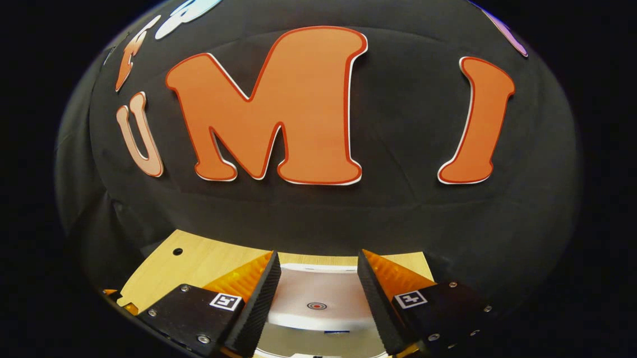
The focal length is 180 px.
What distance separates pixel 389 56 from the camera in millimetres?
174

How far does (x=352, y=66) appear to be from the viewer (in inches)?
7.48

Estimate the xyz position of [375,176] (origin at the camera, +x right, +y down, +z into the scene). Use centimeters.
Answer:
(9.9, -0.4, 30.0)

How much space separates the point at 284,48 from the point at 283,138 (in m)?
0.156

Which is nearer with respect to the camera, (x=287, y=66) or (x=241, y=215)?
(x=287, y=66)

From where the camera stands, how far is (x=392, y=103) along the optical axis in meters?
0.217

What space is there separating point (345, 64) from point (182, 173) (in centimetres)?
43.7

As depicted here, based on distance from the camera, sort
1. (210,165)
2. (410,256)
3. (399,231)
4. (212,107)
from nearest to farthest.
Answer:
(212,107), (210,165), (399,231), (410,256)

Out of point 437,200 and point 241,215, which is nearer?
point 437,200

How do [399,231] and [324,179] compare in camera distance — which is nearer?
[324,179]

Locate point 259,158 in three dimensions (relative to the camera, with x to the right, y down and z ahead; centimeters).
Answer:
(-9.9, -4.0, 29.1)

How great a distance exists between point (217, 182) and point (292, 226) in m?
0.217

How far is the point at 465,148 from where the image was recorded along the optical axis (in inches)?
9.36

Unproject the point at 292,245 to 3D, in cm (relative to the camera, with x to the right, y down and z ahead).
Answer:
(-7.7, 23.2, 51.2)

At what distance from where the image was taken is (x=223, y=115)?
9.51 inches

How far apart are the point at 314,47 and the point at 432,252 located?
71.6 cm

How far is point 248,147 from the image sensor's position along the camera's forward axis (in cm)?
27.8

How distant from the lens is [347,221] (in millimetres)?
390

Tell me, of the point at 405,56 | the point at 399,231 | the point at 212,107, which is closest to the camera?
the point at 405,56

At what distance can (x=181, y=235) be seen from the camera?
638 millimetres

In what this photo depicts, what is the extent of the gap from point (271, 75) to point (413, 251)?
0.657m

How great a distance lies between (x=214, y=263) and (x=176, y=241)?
29.2cm

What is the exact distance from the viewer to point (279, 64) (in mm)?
192
